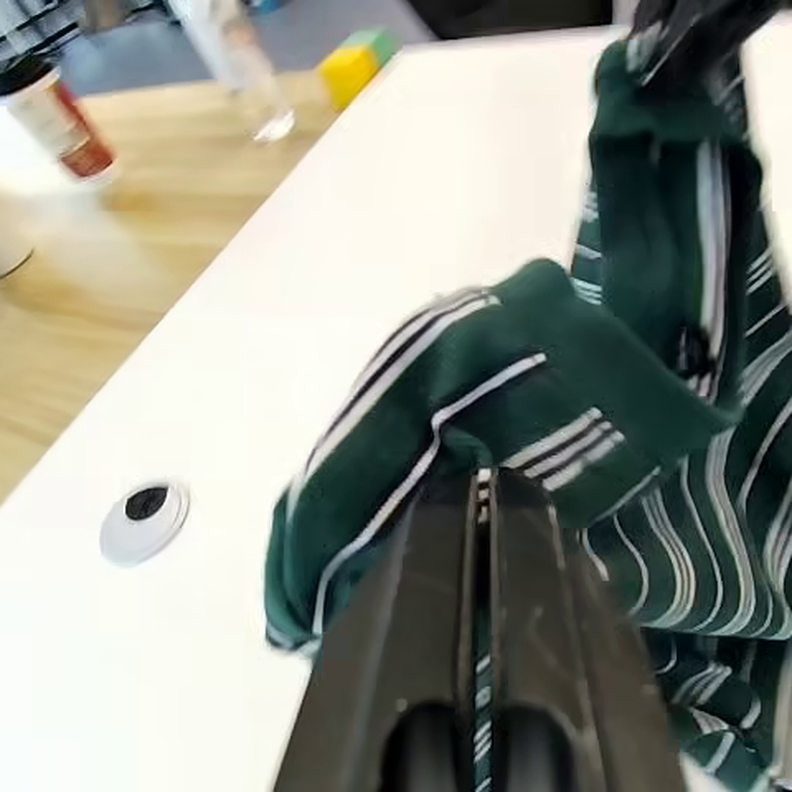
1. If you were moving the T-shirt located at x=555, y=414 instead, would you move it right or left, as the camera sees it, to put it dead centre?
Left
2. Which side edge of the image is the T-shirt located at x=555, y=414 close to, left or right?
Right
